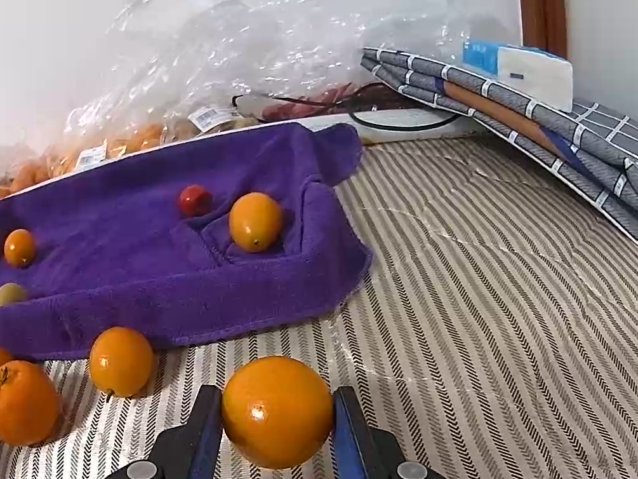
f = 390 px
* **nearest to cam (the orange @ (277, 405)|the striped bedcover):** orange
* **the orange @ (277, 405) grasp width (centimetres):** 3.1
* **Euclidean the orange @ (277, 405)–the red cherry tomato @ (193, 202) (centimetres):** 20.5
